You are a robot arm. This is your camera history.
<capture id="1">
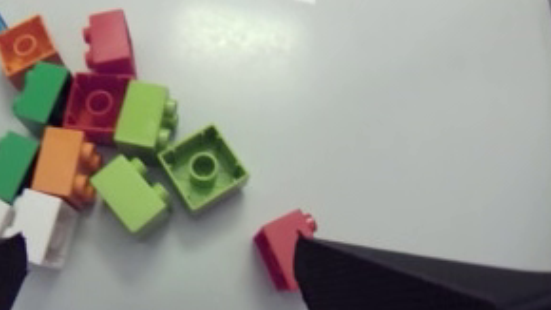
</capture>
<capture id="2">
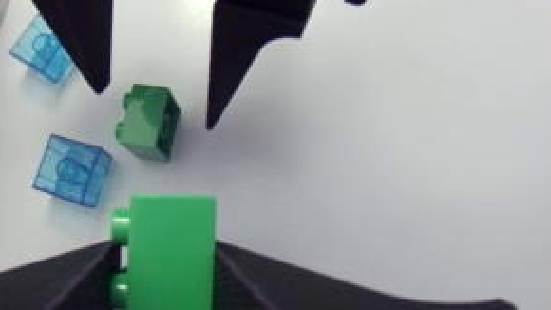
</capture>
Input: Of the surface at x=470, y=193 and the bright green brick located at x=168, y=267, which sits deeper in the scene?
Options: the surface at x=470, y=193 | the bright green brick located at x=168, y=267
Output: the surface at x=470, y=193
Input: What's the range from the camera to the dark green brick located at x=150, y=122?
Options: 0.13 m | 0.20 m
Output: 0.20 m
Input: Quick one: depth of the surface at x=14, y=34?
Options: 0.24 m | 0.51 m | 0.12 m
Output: 0.24 m
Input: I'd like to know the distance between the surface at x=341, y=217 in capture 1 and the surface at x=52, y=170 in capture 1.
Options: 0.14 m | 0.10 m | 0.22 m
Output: 0.14 m
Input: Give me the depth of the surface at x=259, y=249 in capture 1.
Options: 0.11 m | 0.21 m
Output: 0.21 m
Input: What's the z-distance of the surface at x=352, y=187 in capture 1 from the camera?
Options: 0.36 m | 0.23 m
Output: 0.23 m
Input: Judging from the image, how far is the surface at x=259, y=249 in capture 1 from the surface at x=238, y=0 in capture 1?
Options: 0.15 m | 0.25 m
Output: 0.15 m
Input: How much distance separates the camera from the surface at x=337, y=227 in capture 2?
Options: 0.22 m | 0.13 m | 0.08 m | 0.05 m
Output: 0.22 m
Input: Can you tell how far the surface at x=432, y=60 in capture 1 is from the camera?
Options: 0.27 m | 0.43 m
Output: 0.27 m
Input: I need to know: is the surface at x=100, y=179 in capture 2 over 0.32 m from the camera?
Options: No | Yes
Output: No
